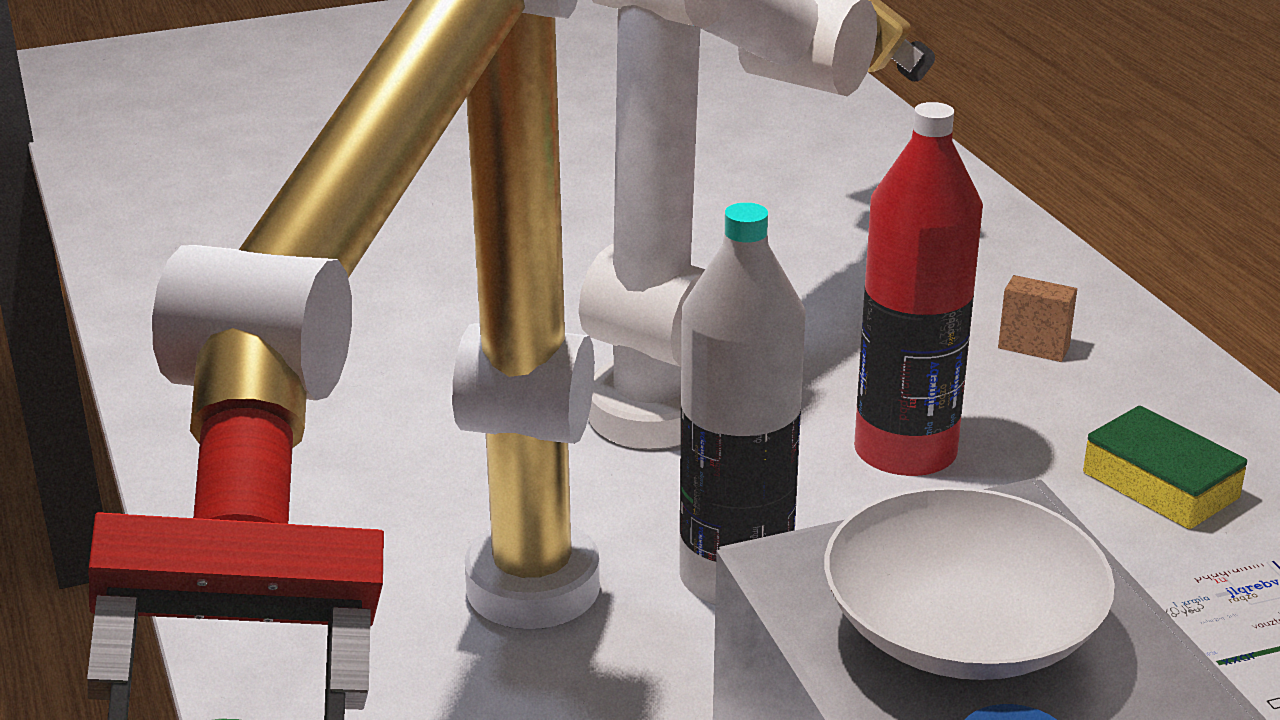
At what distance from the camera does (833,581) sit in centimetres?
111.7

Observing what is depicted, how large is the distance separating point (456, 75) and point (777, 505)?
17.46 inches

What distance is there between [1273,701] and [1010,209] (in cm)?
77.5

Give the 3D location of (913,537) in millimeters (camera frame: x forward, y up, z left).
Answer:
(1189, -113, -174)

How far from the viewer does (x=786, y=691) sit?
44.41 inches

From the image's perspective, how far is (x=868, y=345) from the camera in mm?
1524

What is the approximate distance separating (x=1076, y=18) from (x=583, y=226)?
2544 millimetres

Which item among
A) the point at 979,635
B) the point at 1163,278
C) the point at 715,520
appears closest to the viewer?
the point at 979,635

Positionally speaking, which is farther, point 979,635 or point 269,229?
point 979,635

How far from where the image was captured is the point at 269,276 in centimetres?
99.1

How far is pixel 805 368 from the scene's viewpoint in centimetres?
170.6

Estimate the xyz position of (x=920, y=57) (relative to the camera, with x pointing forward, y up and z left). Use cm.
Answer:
(175.9, 28.5, -26.4)

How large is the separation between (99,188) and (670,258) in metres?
0.800

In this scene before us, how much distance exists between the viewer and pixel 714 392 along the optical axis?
51.90 inches

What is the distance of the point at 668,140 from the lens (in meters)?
1.474

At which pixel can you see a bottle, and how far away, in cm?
(738,399), 131.5 cm

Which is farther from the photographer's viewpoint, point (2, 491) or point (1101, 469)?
point (2, 491)

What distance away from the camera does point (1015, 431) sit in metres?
1.615
